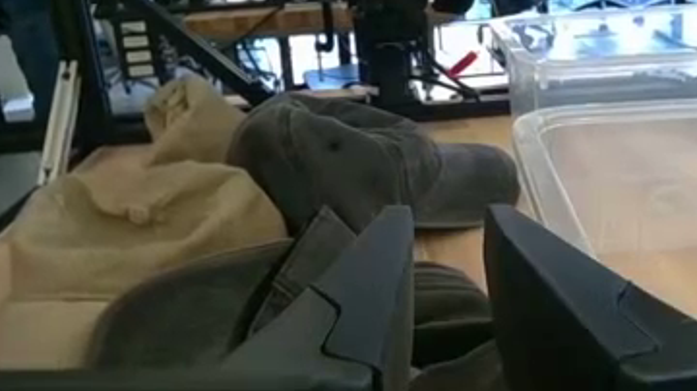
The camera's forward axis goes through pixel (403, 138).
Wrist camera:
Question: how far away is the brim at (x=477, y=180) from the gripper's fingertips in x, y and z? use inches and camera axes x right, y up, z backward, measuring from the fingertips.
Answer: (2.1, -0.7, -15.9)

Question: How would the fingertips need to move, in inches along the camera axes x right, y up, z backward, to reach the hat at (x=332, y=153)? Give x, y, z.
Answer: (-2.3, 0.2, -13.7)

